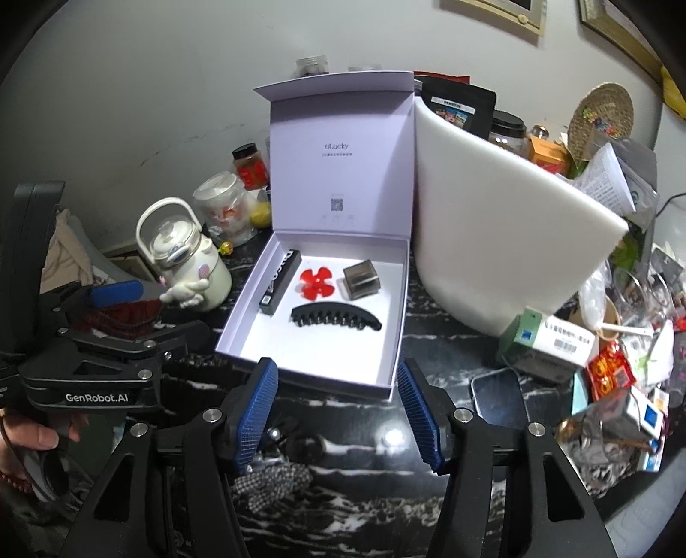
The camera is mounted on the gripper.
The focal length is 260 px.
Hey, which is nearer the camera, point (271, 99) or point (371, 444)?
Point (371, 444)
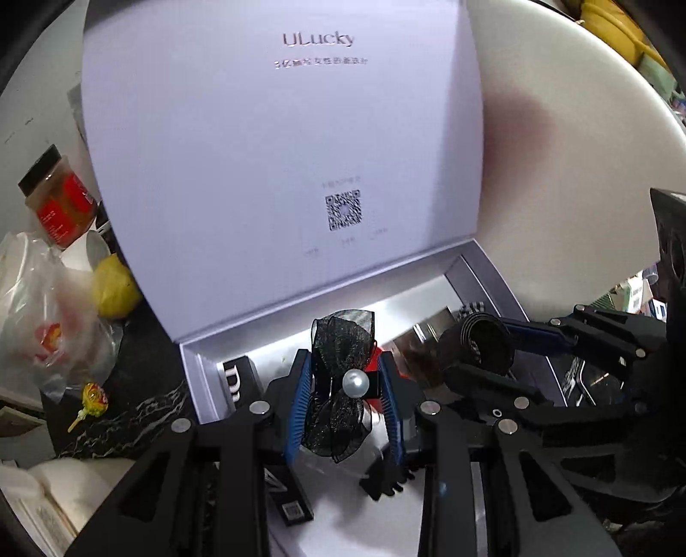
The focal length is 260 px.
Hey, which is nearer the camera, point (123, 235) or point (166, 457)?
Point (166, 457)
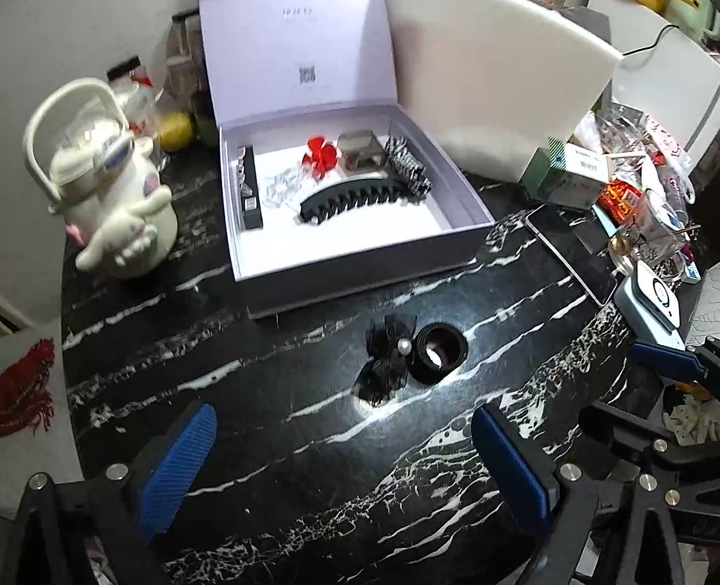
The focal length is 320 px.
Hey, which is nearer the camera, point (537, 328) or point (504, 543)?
Point (504, 543)
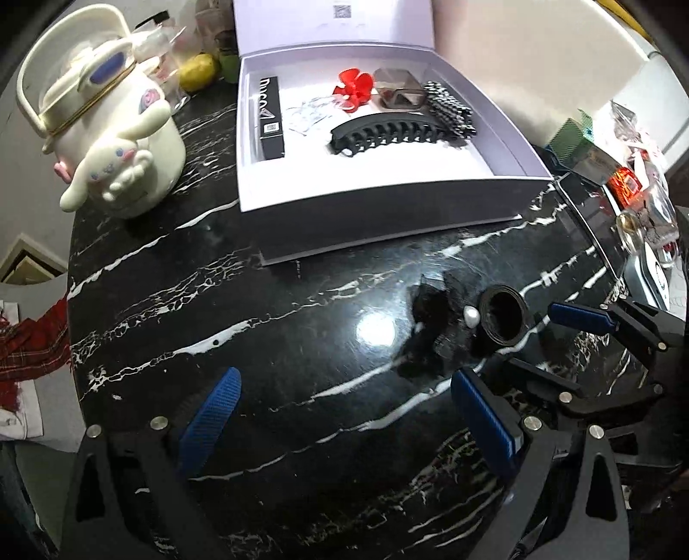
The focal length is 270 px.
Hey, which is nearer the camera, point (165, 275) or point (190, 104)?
Point (165, 275)
